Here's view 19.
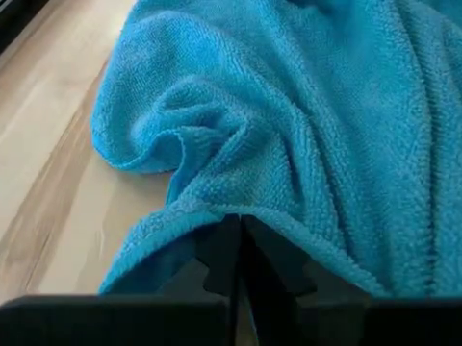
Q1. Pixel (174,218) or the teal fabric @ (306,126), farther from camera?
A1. the teal fabric @ (306,126)

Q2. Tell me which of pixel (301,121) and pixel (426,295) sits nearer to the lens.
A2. Pretty sure it's pixel (426,295).

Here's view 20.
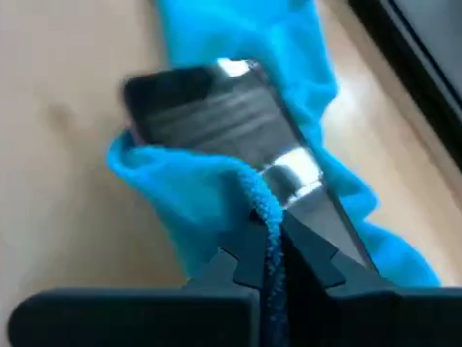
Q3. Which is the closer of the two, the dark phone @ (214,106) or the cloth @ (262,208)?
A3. Looks like the cloth.

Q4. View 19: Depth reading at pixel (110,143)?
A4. Looks like 13.8 cm.

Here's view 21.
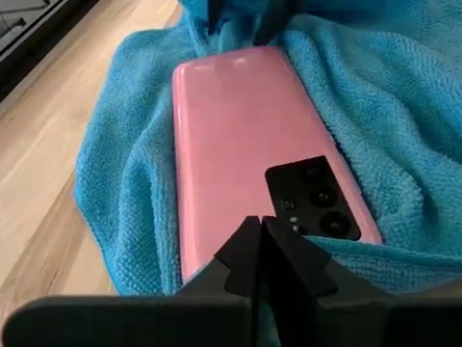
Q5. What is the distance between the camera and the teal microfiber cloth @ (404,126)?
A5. I'd say 13.6 cm.

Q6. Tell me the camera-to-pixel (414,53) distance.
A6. It's 15.4 cm away.

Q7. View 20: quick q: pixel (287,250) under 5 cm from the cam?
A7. No.

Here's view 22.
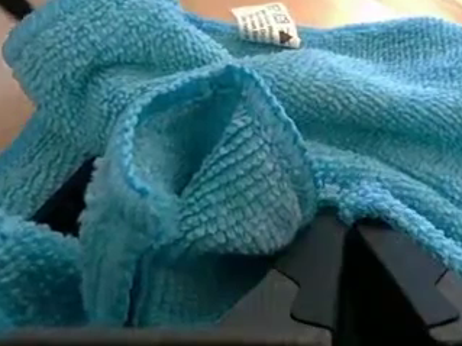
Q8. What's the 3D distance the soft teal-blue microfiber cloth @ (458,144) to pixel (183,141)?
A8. That's roughly 7.8 cm.

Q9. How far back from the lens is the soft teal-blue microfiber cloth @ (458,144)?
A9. 12.7 cm.

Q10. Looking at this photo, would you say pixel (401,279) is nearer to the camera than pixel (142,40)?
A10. Yes.

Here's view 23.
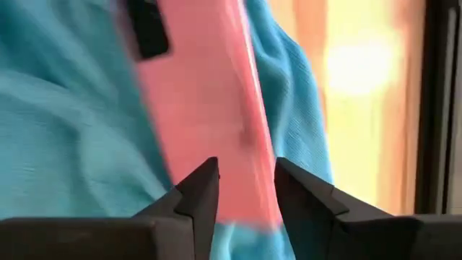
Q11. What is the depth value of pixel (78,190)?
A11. It's about 14.6 cm away.

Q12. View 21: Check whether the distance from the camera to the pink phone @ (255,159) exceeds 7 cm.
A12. Yes.

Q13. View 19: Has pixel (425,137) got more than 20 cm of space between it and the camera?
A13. No.

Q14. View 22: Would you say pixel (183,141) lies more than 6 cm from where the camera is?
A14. Yes.

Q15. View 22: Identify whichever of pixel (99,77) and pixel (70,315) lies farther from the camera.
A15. Pixel (99,77) is the farther one.

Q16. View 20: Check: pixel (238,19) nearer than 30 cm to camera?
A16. Yes.

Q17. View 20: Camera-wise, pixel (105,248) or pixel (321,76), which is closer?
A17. Pixel (105,248).

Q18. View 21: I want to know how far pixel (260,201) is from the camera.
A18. It's 12.3 cm away.

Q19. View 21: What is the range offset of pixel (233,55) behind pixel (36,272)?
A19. Roughly 5.2 cm.

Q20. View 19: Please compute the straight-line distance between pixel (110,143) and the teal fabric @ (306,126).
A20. It's about 8.6 cm.

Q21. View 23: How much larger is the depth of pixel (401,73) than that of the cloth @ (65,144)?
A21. 7.5 cm more distance.

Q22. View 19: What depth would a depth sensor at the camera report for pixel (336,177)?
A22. Somewhere near 12.0 cm.

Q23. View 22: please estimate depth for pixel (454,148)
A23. Roughly 12.7 cm.

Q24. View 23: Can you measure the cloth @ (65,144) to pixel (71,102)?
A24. About 2.6 cm.

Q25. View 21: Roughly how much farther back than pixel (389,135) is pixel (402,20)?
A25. Pixel (402,20) is 5.8 cm farther back.

